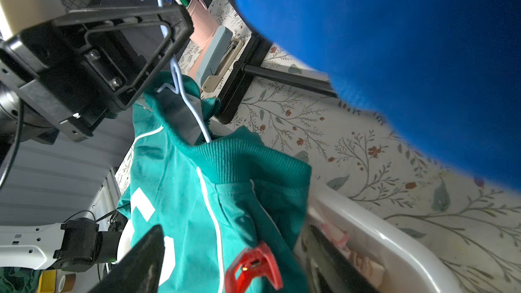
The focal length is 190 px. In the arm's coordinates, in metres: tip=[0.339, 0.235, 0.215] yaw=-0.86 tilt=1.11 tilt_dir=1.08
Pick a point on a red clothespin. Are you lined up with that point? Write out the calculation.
Red clothespin: pixel (254, 261)
Going straight down, the gripper lands at: (282, 239)
Error right in the picture ~ -0.011 m
Error up in the picture ~ -0.011 m
Picture right, in the arm's axes = (cos(yaw), sin(yaw)) = (cos(-0.86), sin(-0.86)) = (0.652, -0.758)
Picture up, in the arm's axes = (-sin(yaw), cos(yaw)) = (0.758, 0.652)
Move = error right * picture right + error up * picture up = -0.011 * (0.652, -0.758) + (-0.011) * (0.758, 0.652) = (-0.016, 0.001) m
New position = tip + move = (0.339, 0.235) + (-0.016, 0.001) = (0.323, 0.236) m
Length of the move = sqrt((-0.016)**2 + 0.001**2) = 0.016 m
Lined up (within 0.02 m)? 0.016 < 0.02, so yes
